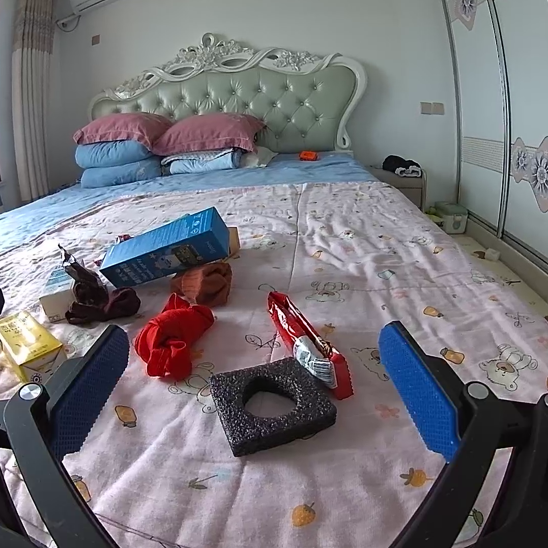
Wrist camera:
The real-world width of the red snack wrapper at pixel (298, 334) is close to 24 mm.
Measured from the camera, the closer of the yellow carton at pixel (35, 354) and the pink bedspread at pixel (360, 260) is the yellow carton.
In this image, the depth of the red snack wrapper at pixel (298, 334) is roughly 227 mm.
